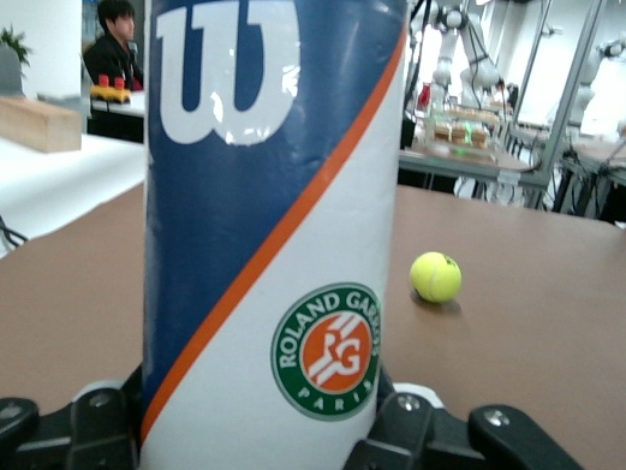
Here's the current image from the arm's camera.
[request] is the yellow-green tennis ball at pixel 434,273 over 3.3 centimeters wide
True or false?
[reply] True
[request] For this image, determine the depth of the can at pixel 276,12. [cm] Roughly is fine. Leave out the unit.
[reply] 9
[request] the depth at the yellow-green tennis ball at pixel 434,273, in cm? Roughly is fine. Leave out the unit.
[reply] 62
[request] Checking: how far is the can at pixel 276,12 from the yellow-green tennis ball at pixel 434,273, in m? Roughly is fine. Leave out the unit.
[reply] 0.57
